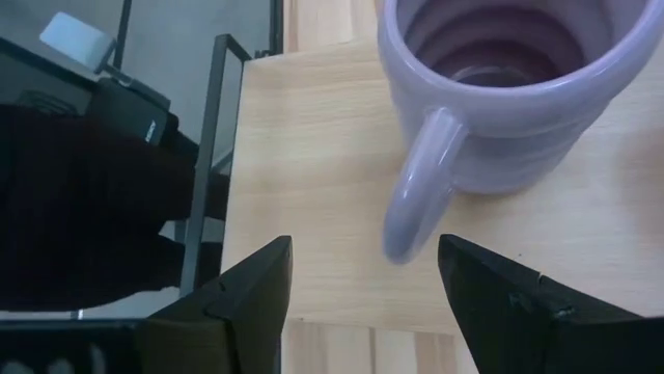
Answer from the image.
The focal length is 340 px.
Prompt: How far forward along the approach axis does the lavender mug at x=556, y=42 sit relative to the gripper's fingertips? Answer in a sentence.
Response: Along the gripper's pointing direction, the lavender mug at x=556, y=42 lies ahead of the fingertips by 63 millimeters.

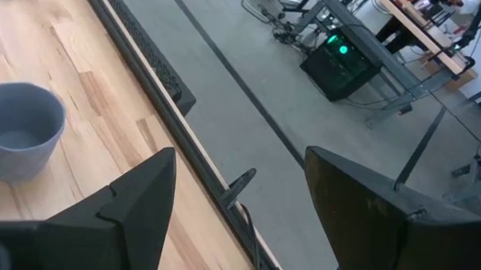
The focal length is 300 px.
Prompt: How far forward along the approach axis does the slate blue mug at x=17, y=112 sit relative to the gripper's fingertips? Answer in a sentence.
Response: Along the gripper's pointing direction, the slate blue mug at x=17, y=112 lies ahead of the fingertips by 234 millimeters.

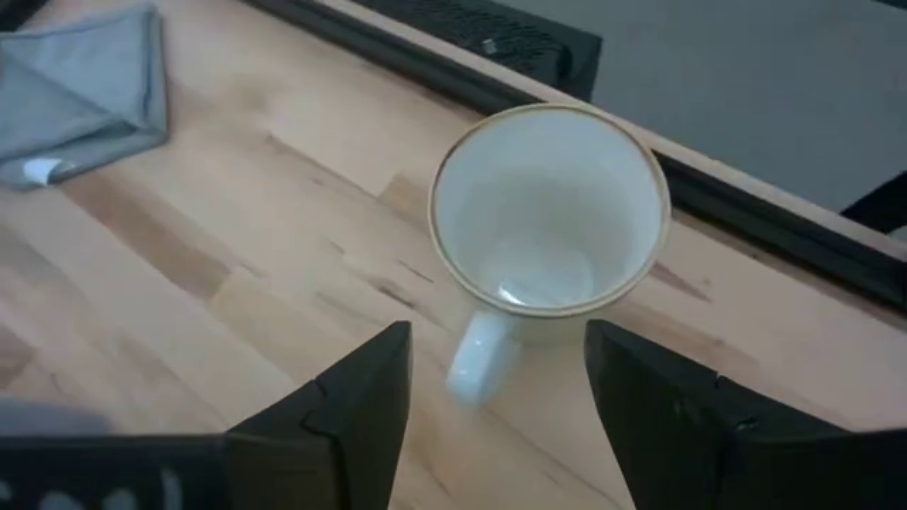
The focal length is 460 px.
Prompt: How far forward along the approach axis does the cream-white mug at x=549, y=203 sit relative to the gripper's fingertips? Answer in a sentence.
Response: Along the gripper's pointing direction, the cream-white mug at x=549, y=203 lies ahead of the fingertips by 104 millimeters.

